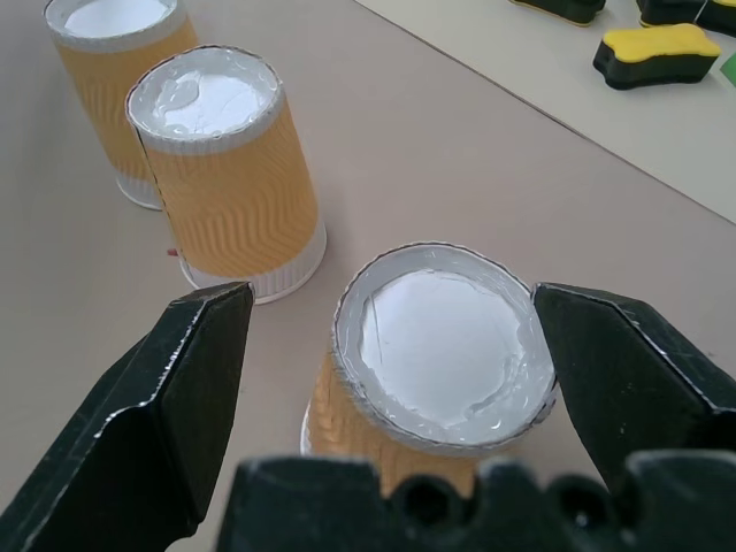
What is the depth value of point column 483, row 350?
about 0.107 meters
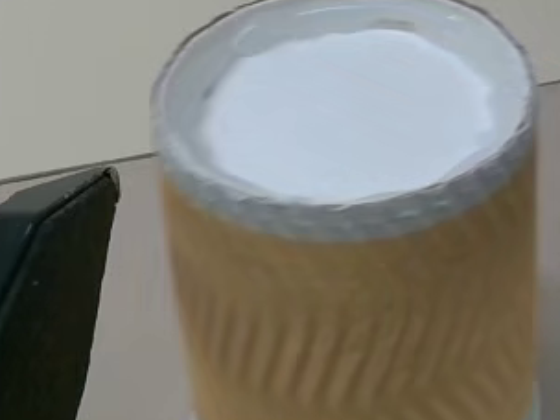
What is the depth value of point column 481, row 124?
about 0.090 meters
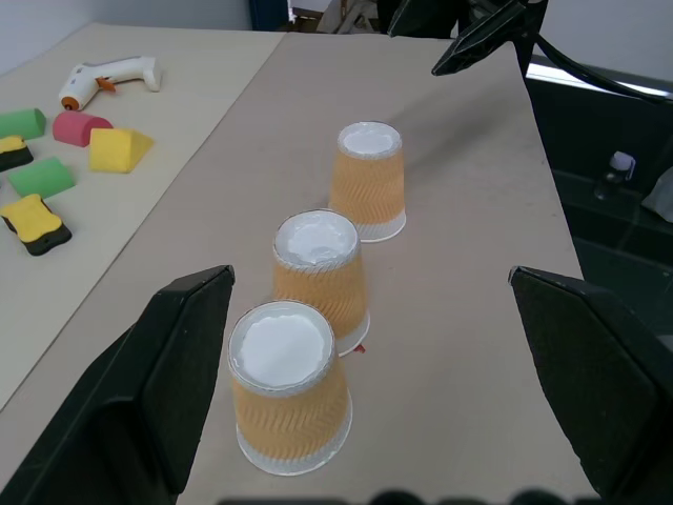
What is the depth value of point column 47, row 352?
about 0.293 meters
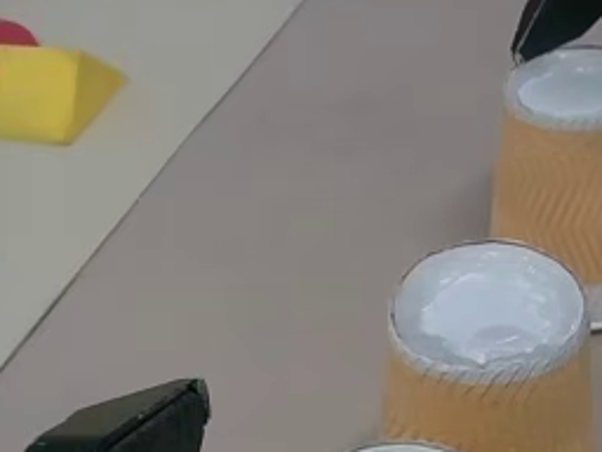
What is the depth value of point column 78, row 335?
about 0.375 meters
